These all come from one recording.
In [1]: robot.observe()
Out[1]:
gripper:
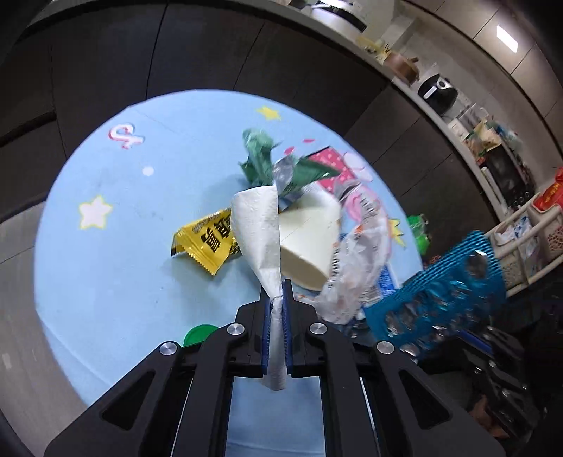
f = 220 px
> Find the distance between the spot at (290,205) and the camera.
About 19.1 centimeters.
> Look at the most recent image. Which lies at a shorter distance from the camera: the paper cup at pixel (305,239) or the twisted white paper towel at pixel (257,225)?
The twisted white paper towel, by the look of it.
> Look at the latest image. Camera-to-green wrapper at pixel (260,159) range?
The green wrapper at pixel (260,159) sits about 16.1 centimeters away.
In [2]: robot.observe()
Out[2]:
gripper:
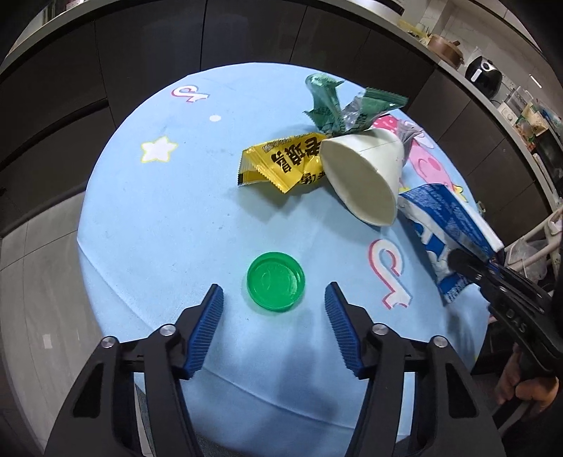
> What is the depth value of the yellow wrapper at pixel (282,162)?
It's roughly 15.4 centimeters from the lens.
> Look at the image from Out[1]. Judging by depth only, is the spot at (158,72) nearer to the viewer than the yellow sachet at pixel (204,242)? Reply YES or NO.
NO
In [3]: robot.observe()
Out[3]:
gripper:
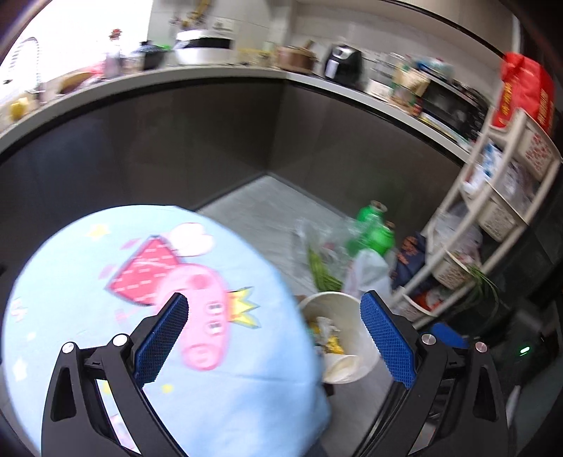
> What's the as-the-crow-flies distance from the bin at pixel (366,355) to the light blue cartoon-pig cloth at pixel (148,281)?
That's roughly 44.2 centimeters.
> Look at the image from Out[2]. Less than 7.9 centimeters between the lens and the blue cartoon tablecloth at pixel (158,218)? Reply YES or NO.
NO
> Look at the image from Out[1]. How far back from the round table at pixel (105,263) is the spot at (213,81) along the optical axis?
Around 47.9 centimeters, I think.
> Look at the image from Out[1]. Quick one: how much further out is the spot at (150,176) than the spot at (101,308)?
The spot at (150,176) sits 7.3 centimeters further back.
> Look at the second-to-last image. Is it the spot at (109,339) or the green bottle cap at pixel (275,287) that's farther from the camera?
My answer is the green bottle cap at pixel (275,287).
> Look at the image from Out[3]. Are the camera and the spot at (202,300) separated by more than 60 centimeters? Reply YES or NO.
NO
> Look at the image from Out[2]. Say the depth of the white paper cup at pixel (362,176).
It's about 15.0 centimeters away.
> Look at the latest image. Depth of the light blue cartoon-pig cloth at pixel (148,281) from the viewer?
The depth is 27.5 centimeters.
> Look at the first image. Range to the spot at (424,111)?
Maybe 94.7 centimeters.
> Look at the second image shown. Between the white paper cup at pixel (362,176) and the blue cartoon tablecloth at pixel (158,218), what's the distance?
It's about 15.5 centimeters.
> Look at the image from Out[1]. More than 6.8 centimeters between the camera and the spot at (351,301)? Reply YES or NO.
YES
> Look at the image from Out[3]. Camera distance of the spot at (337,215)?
143.7 centimeters, roughly.
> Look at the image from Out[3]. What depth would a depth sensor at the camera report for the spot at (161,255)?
Around 31.1 centimeters.
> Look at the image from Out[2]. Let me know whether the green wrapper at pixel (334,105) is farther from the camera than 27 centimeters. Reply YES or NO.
NO
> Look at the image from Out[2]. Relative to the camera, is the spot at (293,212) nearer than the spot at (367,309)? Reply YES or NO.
NO
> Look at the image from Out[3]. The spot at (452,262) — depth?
The camera is 57.9 centimeters from the spot at (452,262).
